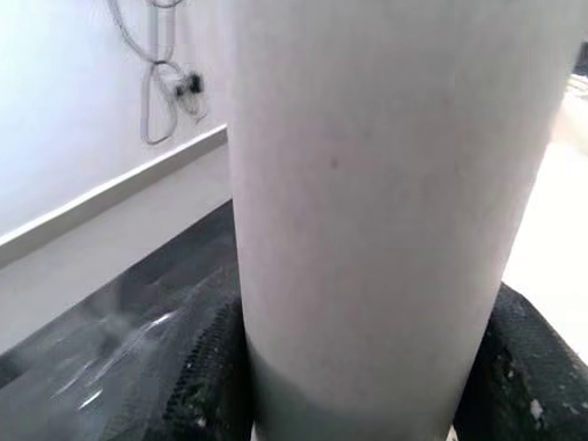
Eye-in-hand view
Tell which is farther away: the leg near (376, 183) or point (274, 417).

point (274, 417)

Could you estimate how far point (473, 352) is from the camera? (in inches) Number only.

2.6

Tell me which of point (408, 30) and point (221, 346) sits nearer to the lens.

point (408, 30)

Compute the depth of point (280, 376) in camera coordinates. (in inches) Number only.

2.6

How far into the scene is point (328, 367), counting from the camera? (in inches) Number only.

2.4

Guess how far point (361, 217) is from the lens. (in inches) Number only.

2.1

